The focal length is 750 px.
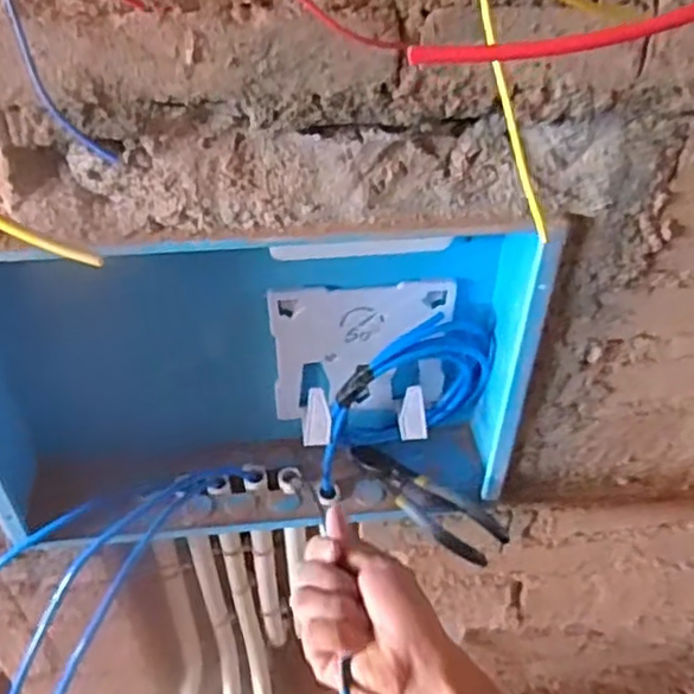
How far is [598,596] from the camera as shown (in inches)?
31.56

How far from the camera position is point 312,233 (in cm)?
43.4

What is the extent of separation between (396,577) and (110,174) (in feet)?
1.066

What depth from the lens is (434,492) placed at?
25.36 inches

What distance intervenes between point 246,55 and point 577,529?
1.749 ft

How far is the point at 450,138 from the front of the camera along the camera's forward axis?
415mm

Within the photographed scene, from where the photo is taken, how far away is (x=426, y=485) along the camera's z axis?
648 mm

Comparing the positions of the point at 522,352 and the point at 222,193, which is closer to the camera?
the point at 222,193

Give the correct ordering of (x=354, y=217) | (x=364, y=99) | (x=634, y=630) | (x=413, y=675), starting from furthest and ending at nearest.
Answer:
(x=634, y=630), (x=413, y=675), (x=354, y=217), (x=364, y=99)

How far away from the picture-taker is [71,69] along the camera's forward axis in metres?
0.352

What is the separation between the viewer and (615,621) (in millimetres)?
855

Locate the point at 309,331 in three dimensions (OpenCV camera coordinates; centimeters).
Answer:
(-3.1, -1.3, 60.8)

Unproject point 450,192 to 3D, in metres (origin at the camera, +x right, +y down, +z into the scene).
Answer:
(0.059, -0.089, 0.431)

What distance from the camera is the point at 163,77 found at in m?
0.361

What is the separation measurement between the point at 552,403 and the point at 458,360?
96 millimetres

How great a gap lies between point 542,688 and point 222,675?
1.265ft

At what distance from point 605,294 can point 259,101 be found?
262 mm

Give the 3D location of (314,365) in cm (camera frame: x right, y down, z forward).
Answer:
(-2.7, 1.6, 63.5)

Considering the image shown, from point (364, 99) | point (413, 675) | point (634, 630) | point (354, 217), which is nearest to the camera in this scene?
point (364, 99)

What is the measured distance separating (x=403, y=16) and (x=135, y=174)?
165mm

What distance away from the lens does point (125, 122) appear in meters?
0.374

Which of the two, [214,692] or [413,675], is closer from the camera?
[413,675]
